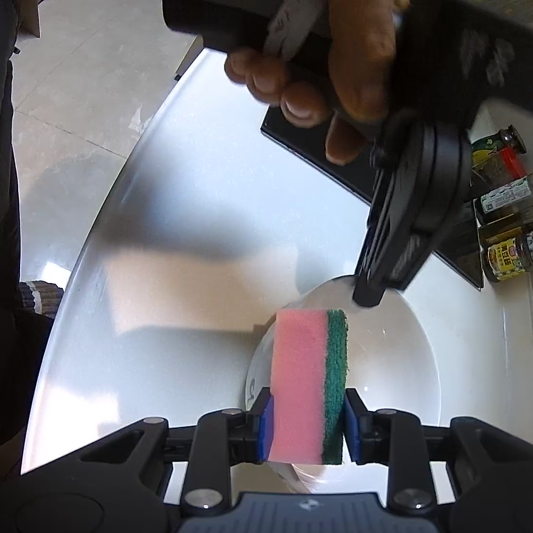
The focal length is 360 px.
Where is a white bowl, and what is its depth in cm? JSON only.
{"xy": [391, 360], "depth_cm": 29.7}
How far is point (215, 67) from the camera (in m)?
0.289
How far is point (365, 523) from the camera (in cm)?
5.2
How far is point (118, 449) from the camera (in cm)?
7.4
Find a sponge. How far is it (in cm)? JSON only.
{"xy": [309, 367], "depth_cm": 13.1}
